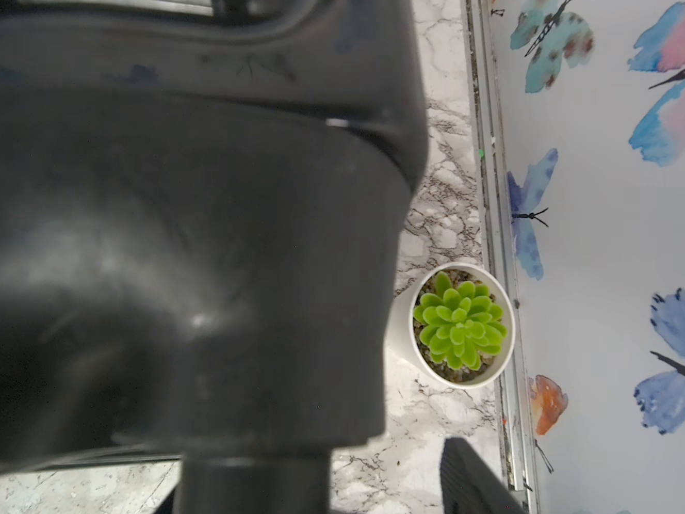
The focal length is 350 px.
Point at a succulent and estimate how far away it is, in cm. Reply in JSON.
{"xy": [462, 333], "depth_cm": 24.0}
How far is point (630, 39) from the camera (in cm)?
31.5
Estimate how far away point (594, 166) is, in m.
0.346
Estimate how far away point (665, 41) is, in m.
0.287
